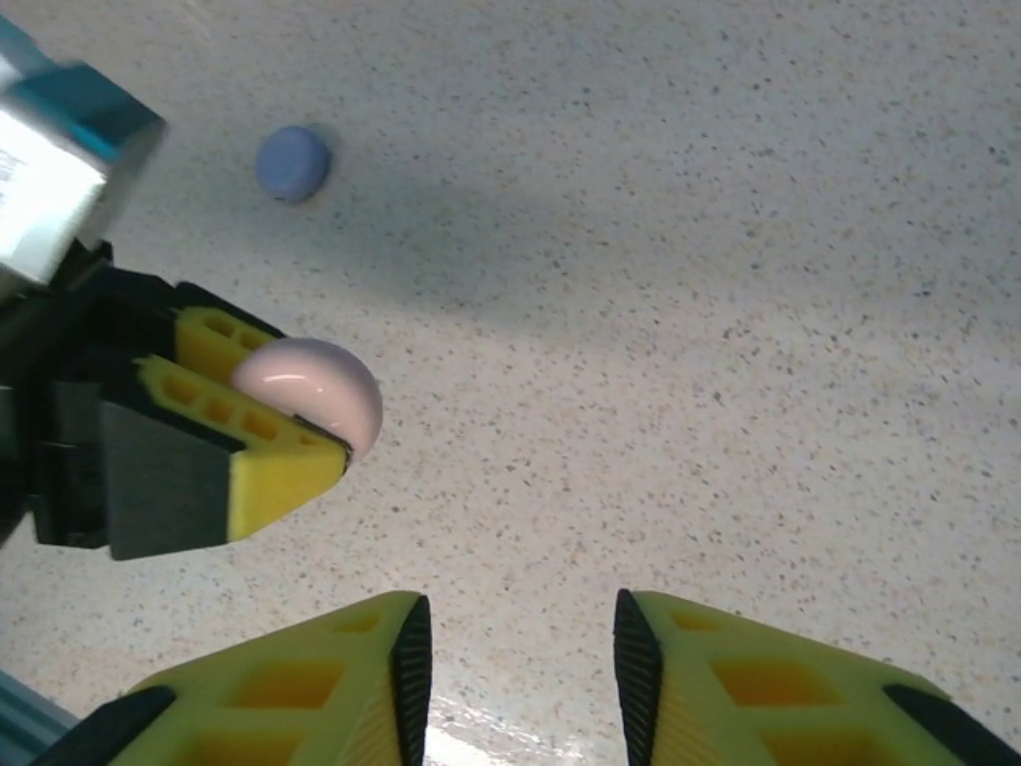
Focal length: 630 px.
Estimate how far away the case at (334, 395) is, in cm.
18.6
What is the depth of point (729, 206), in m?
0.318
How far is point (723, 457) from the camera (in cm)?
29.6
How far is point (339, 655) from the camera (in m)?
0.069
